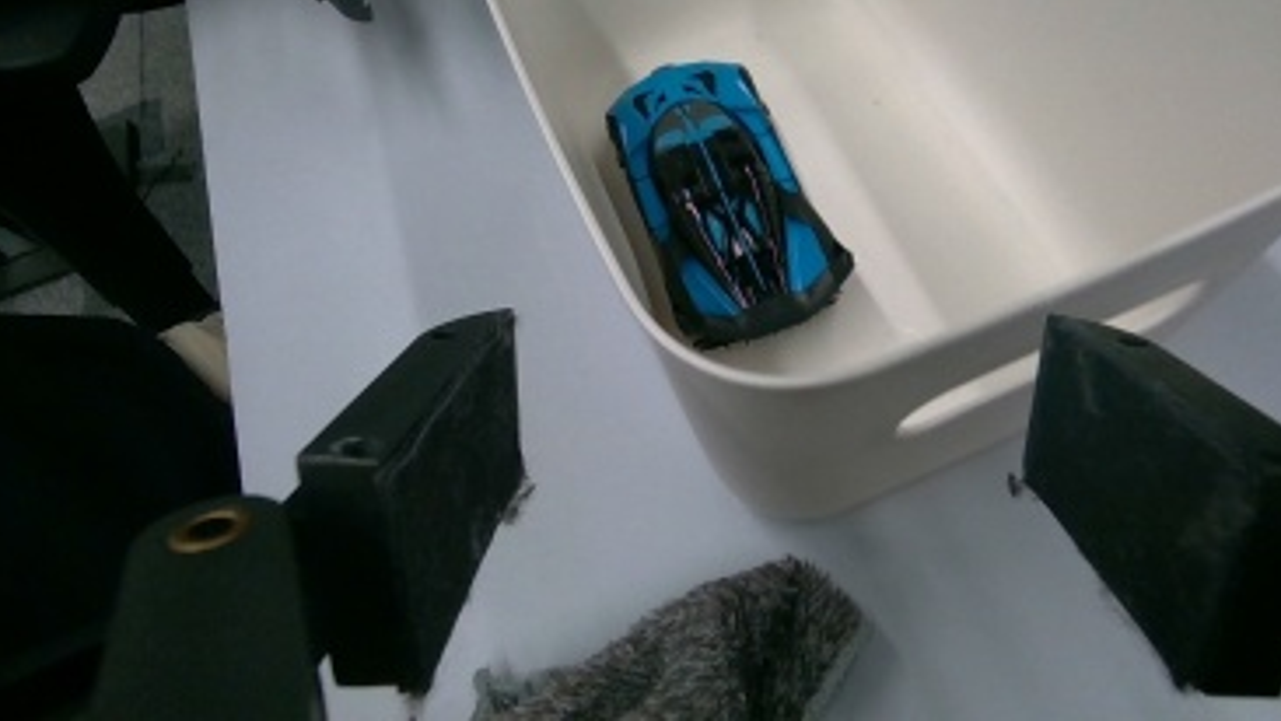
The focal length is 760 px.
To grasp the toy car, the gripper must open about 6.3 centimetres.
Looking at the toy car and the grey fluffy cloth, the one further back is the toy car.
